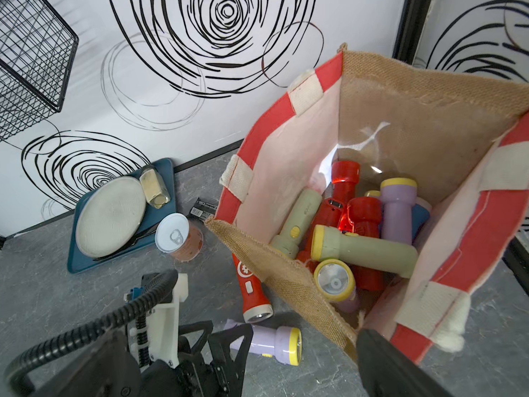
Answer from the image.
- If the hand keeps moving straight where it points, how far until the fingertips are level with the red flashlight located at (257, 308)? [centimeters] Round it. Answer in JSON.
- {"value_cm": 20}
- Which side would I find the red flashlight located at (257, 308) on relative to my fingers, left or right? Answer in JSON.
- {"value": "right"}
